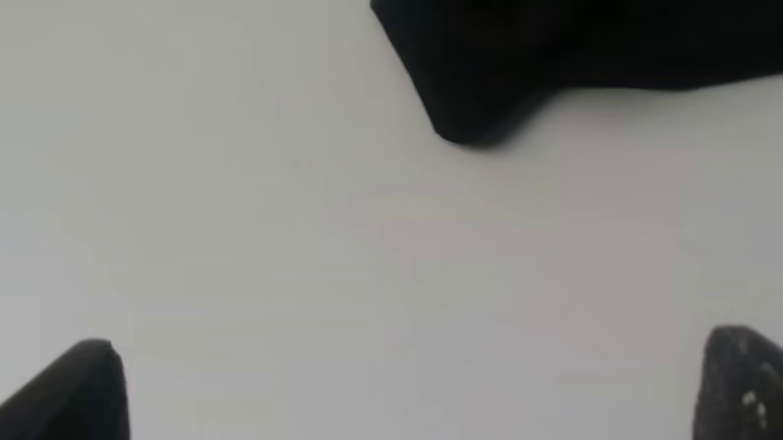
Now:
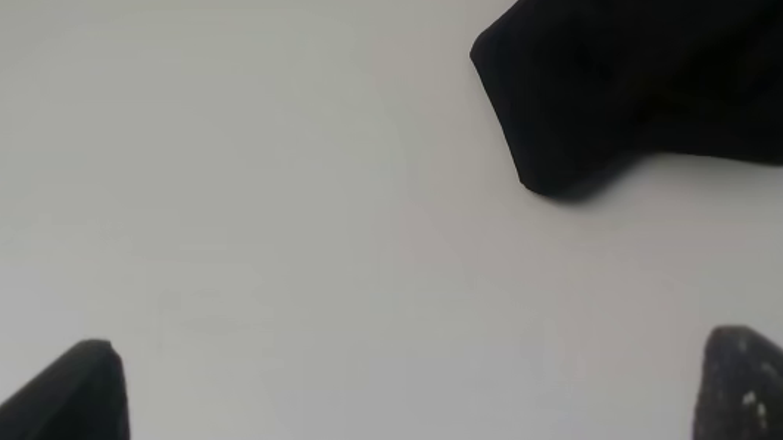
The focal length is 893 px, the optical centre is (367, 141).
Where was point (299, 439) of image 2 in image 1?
[237, 426]
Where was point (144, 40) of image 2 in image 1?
[20, 22]
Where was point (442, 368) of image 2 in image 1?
[376, 333]
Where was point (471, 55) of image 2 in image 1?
[372, 5]
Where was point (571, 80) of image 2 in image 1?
[475, 23]
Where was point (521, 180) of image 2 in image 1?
[436, 130]
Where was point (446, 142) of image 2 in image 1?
[355, 99]
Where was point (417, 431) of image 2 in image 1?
[357, 401]
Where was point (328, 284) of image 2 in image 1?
[250, 262]
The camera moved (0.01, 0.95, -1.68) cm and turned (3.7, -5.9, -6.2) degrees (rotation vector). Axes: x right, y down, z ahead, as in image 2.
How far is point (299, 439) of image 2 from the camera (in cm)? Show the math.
In image 1: (237, 426)
Lens distortion: small
With the camera's turn undone = (237, 426) rotated by (-3.7, 5.9, 6.2) degrees = (294, 476)
Disparity in y = 476 - 439 = 37 px
Pixels from centre = 476 - 141 = 335 px
Depth = (focal length * move down - pixels from centre * move ahead) / disparity = (893 * 0.95 - 335 * (-1.68)) / 37 = (848.35 - (-562.8)) / 37 = 1411.15 / 37 = 38.1 cm
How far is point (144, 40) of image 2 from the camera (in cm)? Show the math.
In image 1: (20, 22)
Lens distortion: small
With the camera's turn undone = (20, 22) rotated by (-3.7, 5.9, 6.2) degrees = (135, 53)
Disparity in y = 53 - 40 = 13 px
Pixels from centre = 53 - 141 = -88 px
Depth = (focal length * move down - pixels from centre * move ahead) / disparity = (893 * 0.95 - (-88) * (-1.68)) / 13 = (848.35 - 147.84) / 13 = 700.51 / 13 = 53.9 cm
